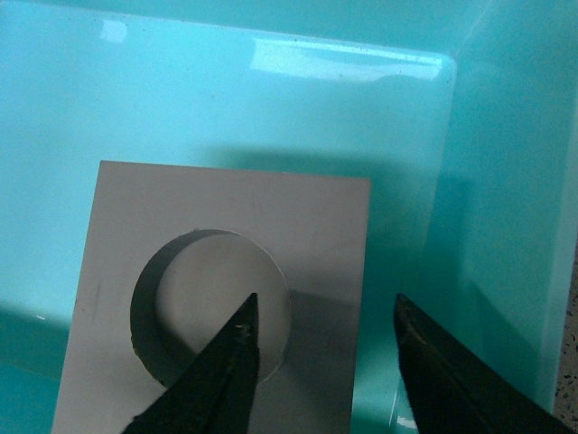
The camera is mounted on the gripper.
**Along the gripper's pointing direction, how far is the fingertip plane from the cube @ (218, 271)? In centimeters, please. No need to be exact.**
2 cm.

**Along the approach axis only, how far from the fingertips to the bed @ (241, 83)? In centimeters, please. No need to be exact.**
Bed not visible.

